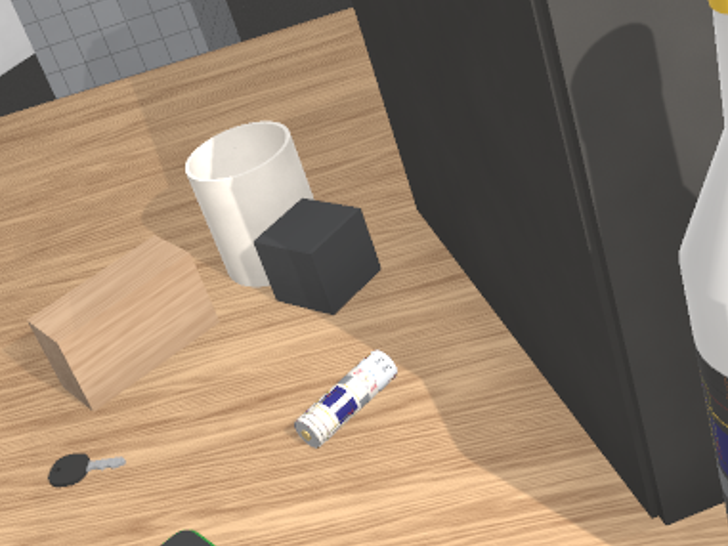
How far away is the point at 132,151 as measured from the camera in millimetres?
1149

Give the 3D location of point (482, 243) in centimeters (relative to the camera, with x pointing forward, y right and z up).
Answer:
(73.7, 6.8, 1.7)

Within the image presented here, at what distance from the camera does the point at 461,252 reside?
2.673ft

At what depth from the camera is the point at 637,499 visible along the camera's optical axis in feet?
2.07

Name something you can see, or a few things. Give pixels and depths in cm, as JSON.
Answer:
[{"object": "block", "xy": [125, 321], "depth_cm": 81.6}, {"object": "battery", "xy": [346, 399], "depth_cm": 72.9}, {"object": "mug", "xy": [247, 193], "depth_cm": 84.5}]

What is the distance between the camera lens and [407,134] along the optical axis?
82.5 centimetres

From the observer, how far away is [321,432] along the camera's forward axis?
71.7 centimetres

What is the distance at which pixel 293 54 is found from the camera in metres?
1.23

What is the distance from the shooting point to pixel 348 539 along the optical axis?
0.66 m

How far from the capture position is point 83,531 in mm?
722

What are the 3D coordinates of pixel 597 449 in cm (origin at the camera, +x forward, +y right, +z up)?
(66.7, 12.1, -9.3)
